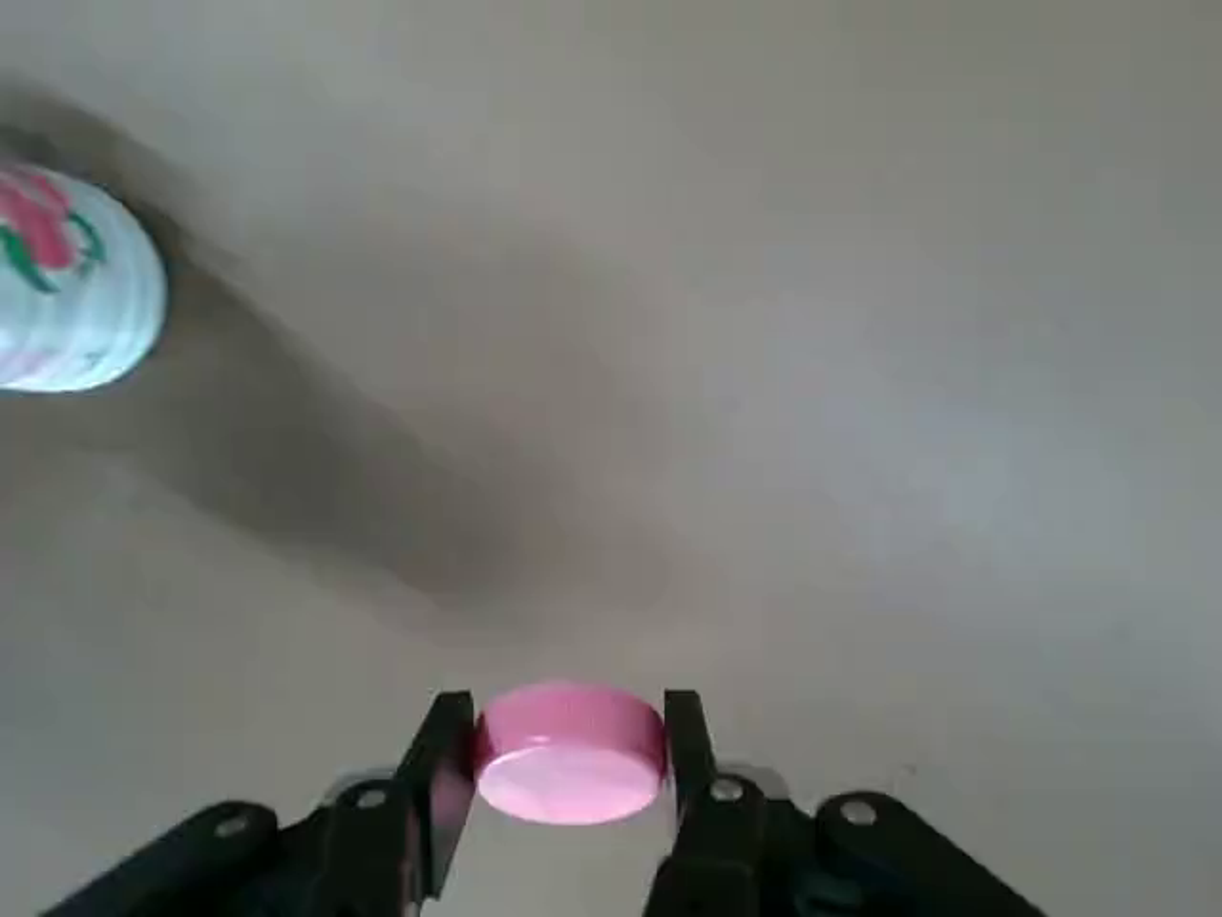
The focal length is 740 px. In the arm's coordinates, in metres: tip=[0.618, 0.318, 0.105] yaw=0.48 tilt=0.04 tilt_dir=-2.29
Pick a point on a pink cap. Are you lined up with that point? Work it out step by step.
Pink cap: at (571, 751)
Going straight down, the gripper lands at: (572, 720)
Error right in the image ≈ 0.001 m
Error up in the image ≈ 0.003 m
Image right, in the arm's axes = (cos(yaw), sin(yaw)) = (cos(0.48), sin(0.48)) = (0.887, 0.462)
Image up, in the arm's axes = (-sin(yaw), cos(yaw)) = (-0.462, 0.887)
Move = error right × image right + error up × image up = 0.001 × (0.887, 0.462) + 0.003 × (-0.462, 0.887) = (0.000, 0.003) m
Target = tip + move = (0.618, 0.318) + (0.000, 0.003) = (0.618, 0.321) m
Length of the move = √(0.000² + 0.003²) = 0.003 m
Lined up (within 0.02 m)? 0.003 < 0.02, so yes
